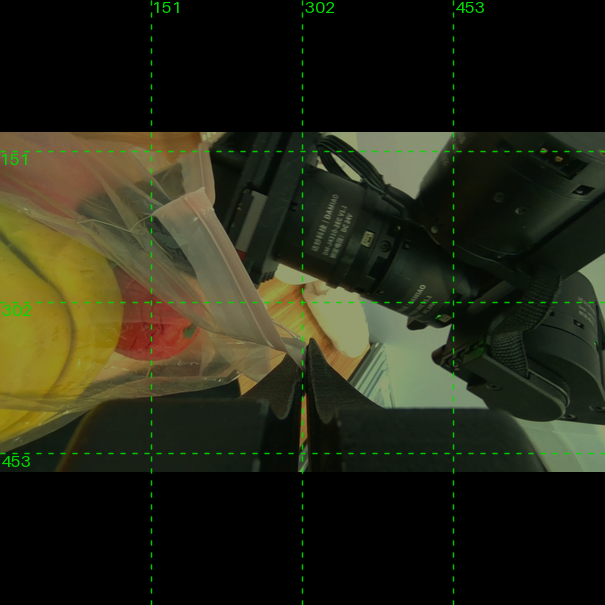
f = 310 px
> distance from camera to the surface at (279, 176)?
0.135 m
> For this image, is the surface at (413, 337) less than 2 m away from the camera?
Yes
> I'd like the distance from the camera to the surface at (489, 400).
0.161 m
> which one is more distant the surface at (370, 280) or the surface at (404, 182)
The surface at (404, 182)
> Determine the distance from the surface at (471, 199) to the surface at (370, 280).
0.058 m
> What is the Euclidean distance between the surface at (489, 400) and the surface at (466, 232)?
0.095 m
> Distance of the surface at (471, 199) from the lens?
0.115 m
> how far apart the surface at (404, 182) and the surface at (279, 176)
0.501 m
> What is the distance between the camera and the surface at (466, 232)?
0.123 m
